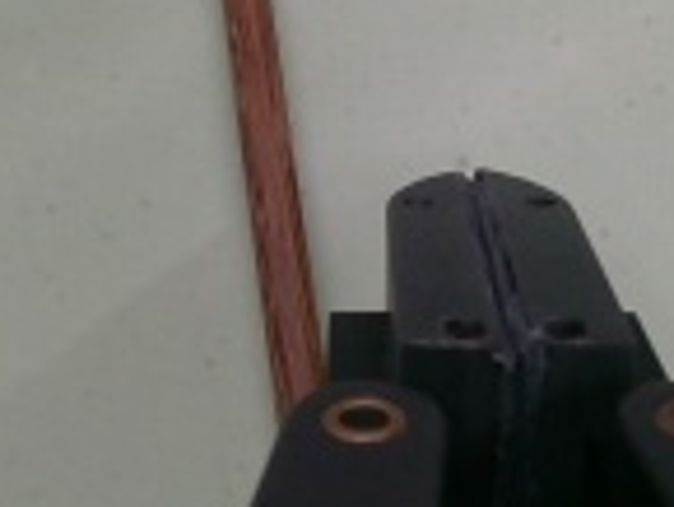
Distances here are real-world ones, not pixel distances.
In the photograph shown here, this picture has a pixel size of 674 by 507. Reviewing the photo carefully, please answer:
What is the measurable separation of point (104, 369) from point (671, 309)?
70 millimetres

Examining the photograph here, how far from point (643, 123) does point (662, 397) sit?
7.2 cm

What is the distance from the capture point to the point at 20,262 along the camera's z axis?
12.7 centimetres

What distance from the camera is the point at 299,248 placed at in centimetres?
12.8

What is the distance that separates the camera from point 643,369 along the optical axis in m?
0.078

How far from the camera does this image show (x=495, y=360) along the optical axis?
7.5cm

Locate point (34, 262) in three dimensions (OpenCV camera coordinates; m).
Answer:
(-0.038, 0.001, 0.127)

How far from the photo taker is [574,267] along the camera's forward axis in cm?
8.5

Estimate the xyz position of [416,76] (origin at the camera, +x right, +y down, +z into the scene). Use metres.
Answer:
(0.011, -0.025, 0.139)

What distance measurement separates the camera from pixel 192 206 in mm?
131

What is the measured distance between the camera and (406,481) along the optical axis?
0.064 metres

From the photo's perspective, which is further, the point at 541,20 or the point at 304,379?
the point at 541,20

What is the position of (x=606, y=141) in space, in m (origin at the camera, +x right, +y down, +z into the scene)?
(0.037, -0.015, 0.135)

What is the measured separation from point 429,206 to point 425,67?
47 millimetres

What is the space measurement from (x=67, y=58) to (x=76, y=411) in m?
0.050

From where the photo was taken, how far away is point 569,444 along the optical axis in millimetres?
76

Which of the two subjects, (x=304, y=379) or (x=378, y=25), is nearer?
(x=304, y=379)

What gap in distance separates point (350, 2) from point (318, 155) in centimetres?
2.5

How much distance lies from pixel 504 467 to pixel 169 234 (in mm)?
65

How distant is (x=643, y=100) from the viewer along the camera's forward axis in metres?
0.137
